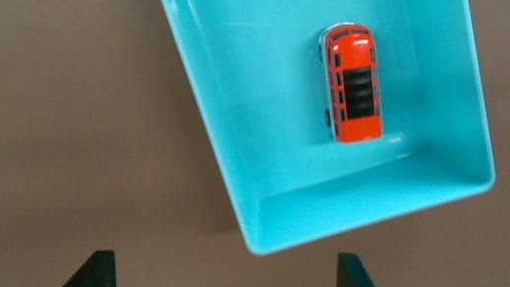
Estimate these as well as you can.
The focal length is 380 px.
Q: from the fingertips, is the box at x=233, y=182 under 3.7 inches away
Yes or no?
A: no
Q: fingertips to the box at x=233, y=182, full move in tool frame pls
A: left by 0.3 inches, down by 0.8 inches, forward by 7.9 inches
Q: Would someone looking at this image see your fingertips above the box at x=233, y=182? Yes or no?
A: no
